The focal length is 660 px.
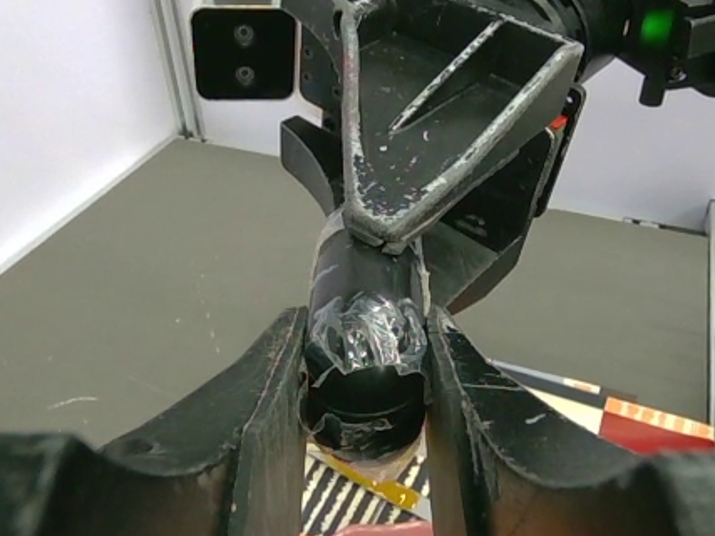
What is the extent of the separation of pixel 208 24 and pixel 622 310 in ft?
1.69

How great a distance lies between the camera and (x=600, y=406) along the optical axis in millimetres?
534

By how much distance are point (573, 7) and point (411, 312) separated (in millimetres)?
163

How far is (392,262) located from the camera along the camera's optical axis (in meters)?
0.14

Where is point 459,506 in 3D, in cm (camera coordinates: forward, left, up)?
(8.5, -1.3, -3.1)

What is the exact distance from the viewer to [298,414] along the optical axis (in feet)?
0.37

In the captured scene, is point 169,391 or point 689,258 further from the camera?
point 689,258

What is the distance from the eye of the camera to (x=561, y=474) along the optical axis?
0.06 meters

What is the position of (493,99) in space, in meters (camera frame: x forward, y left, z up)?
(0.177, -0.037, 0.046)

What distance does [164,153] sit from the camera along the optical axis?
0.92 m

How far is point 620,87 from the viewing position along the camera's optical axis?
2.360 ft

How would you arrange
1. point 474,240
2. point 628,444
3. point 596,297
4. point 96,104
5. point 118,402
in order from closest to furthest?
point 474,240, point 628,444, point 118,402, point 596,297, point 96,104

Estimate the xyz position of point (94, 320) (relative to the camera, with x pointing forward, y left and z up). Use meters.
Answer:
(0.653, 0.261, -0.052)

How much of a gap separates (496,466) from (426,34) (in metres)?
0.16

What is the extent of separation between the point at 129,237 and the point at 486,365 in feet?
2.34

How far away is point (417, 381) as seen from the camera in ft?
0.39

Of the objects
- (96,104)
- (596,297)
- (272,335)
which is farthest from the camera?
(96,104)

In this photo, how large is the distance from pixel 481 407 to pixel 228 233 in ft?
2.27

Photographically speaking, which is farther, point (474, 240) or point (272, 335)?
point (474, 240)

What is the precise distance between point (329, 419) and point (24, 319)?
633 mm

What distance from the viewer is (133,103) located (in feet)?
2.93

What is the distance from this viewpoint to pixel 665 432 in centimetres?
51.0

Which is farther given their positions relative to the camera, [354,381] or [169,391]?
[169,391]
